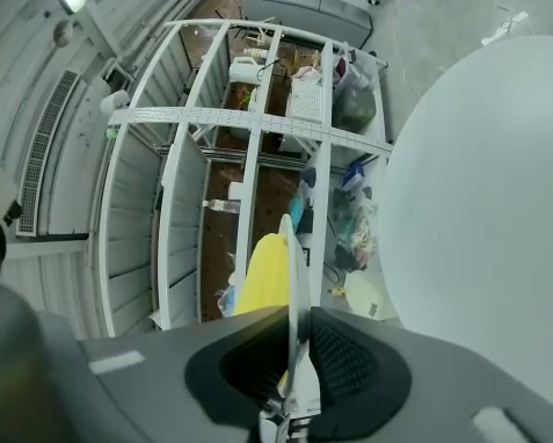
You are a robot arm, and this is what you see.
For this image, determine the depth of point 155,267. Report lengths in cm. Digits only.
135.7
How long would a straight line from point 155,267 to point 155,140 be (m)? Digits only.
0.990
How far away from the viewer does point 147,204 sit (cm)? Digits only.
114.8
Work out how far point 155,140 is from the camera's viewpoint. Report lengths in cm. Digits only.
105.7
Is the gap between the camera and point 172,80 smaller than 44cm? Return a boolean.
false
